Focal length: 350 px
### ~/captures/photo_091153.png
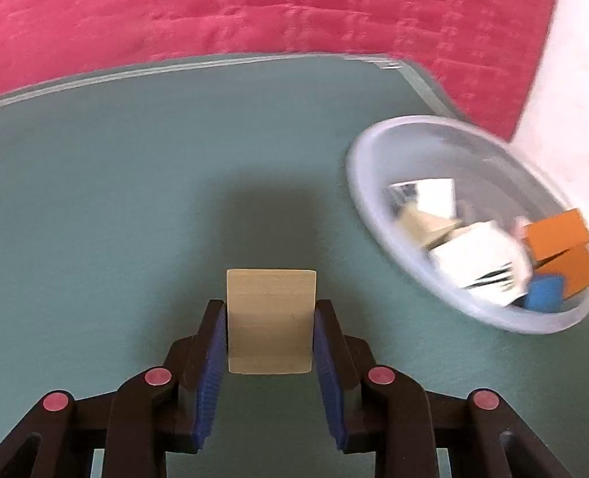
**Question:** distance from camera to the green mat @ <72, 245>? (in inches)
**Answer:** Approximately 7.8 in

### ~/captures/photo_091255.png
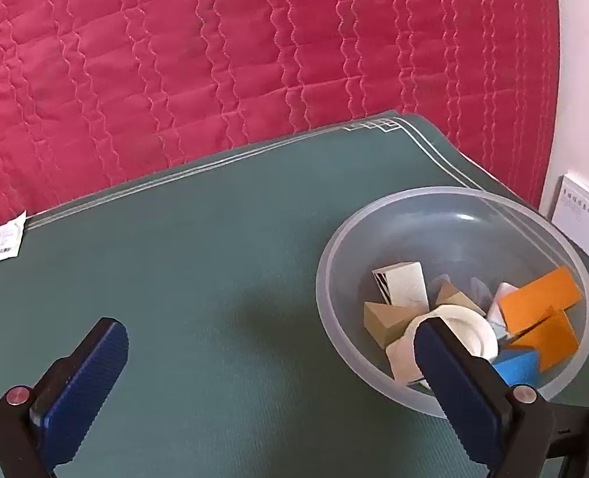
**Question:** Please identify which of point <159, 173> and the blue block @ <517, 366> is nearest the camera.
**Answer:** The blue block @ <517, 366>

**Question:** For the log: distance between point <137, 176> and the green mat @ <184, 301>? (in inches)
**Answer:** Approximately 10.9 in

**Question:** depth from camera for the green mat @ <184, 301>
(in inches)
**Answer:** Approximately 11.8 in

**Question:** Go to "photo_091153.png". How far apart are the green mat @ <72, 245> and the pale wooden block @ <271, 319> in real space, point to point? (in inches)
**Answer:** Approximately 6.4 in

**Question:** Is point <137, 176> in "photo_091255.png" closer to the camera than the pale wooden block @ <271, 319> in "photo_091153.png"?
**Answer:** No

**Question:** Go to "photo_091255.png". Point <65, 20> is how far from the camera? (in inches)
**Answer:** Approximately 12.8 in

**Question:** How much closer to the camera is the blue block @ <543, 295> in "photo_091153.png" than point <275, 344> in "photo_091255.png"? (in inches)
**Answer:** 3.1 in

